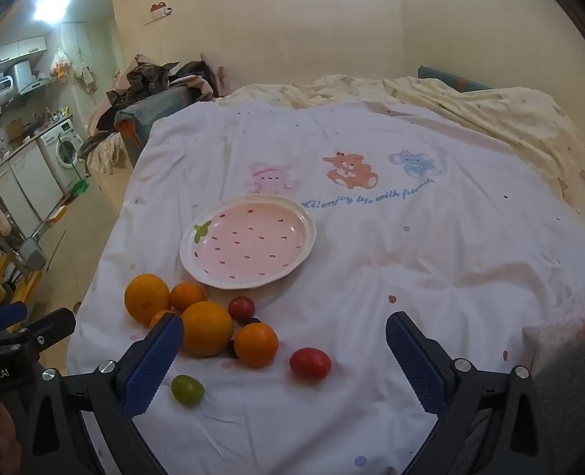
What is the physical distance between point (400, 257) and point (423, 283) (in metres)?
0.051

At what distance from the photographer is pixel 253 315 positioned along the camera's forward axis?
26.9 cm

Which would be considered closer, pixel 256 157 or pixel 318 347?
pixel 318 347

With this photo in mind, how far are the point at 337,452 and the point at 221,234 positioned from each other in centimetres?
34.3

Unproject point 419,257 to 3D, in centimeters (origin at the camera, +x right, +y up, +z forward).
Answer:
(17.6, -2.6, 30.7)

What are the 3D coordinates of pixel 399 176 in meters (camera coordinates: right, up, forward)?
(0.218, 0.124, 0.455)

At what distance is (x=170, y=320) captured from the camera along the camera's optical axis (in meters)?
0.093

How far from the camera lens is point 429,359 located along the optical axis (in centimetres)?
6.8

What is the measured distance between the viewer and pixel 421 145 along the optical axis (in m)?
0.570

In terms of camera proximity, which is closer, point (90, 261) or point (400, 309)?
point (400, 309)

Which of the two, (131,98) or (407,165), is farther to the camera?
(131,98)

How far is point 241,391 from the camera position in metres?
0.192

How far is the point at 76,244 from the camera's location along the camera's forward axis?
3.923 feet

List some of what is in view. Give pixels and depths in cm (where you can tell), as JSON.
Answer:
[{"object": "pink strawberry-pattern plate", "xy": [295, 219], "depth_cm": 38.2}, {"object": "bed cover", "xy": [415, 279], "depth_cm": 28.4}, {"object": "red tomato", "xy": [310, 363], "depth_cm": 19.3}, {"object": "green fruit", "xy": [187, 390], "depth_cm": 17.5}, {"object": "cream quilt", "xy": [494, 112]}]

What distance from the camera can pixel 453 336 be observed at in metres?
0.204

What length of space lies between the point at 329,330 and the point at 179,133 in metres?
0.689

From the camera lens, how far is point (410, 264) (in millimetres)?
302

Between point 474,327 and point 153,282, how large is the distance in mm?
377
